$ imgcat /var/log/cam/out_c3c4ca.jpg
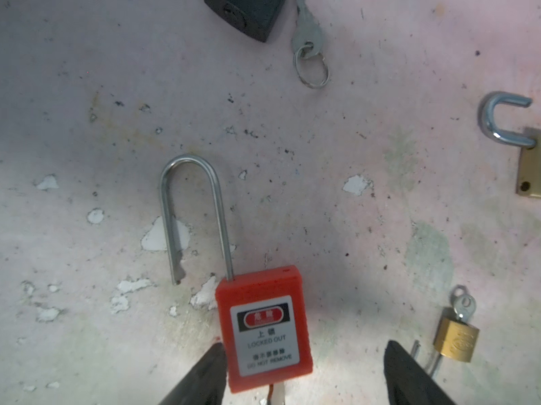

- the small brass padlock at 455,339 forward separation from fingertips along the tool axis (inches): 1
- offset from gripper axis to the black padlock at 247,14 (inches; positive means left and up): 1, 5
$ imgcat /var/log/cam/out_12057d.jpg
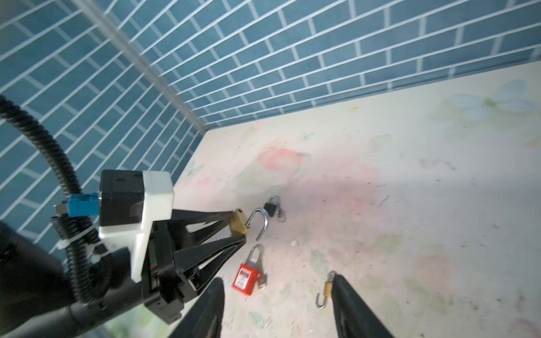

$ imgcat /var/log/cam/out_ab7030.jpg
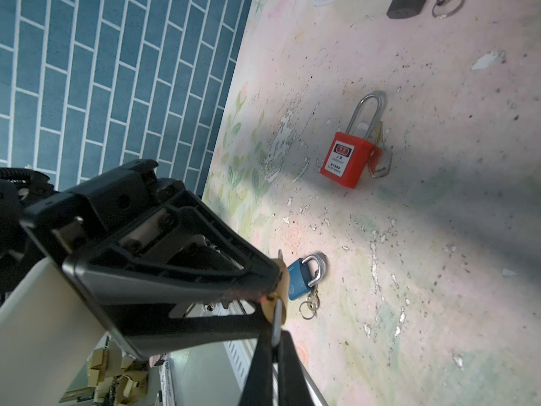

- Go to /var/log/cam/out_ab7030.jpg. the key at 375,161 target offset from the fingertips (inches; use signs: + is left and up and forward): -4, 1, 6
